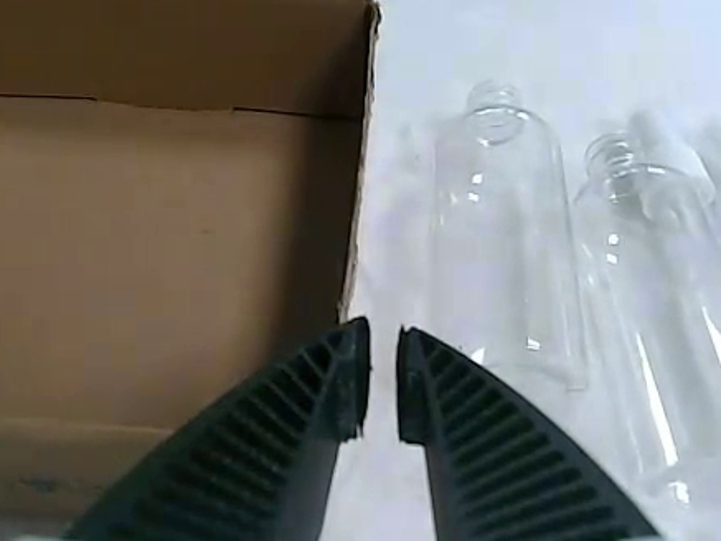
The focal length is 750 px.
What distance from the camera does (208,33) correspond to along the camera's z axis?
0.243m

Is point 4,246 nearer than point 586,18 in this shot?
Yes

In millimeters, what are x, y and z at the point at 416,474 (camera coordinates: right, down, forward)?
(15, 53, 200)

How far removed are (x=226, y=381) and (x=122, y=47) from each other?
0.121 meters

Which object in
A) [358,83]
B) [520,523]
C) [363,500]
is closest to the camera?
[520,523]

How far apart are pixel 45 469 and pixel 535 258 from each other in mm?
150

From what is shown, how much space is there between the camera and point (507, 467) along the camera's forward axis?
3.83 inches

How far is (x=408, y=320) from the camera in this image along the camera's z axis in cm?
22.6

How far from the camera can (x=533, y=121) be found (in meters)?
0.273

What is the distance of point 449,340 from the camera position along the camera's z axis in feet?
0.728

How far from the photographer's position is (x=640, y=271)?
23.4 cm

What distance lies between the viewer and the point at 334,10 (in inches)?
9.04

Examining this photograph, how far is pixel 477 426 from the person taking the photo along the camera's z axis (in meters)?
0.106

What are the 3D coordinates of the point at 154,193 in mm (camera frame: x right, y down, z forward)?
(-68, -26, 251)

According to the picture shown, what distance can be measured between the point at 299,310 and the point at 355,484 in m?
0.053

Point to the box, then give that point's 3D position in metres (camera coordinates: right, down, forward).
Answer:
(136, 42), at (-0.074, -0.076, 0.249)

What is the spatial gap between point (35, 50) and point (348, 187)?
0.382 feet

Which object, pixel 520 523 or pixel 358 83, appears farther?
pixel 358 83
